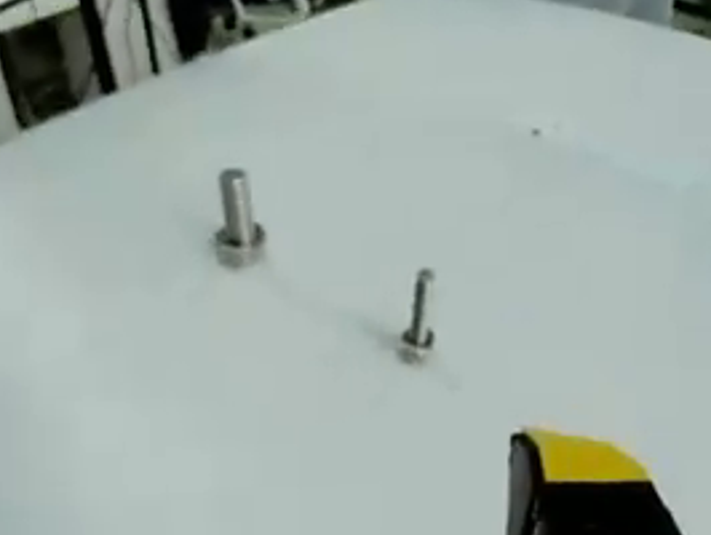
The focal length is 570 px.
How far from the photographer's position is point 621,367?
310mm

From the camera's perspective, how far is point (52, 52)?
2279 millimetres

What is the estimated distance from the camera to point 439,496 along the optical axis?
0.254m

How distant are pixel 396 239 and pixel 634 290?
0.584 feet

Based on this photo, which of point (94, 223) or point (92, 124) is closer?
point (94, 223)

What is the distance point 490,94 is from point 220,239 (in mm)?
384

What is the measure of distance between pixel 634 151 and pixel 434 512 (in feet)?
1.365

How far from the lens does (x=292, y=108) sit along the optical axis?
23.41 inches

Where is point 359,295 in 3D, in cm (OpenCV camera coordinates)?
(0.3, 1.8, 36.4)

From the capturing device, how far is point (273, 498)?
0.251 m

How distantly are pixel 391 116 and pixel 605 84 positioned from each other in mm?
304

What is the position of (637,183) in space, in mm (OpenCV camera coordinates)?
(260, -64, 465)

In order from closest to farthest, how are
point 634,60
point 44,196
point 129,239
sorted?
point 129,239, point 44,196, point 634,60

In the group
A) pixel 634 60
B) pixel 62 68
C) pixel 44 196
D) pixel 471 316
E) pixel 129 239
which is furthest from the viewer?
pixel 62 68

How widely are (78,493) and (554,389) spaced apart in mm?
253

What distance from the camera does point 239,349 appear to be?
32.6 centimetres

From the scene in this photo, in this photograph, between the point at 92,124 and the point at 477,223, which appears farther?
the point at 92,124

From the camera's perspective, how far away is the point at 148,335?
1.084 ft

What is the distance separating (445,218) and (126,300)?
23.9 cm

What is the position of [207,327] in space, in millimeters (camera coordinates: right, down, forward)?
(-89, 38, 337)

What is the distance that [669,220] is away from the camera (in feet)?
1.382

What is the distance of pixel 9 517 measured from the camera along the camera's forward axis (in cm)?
22.2

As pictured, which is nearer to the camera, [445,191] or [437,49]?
[445,191]
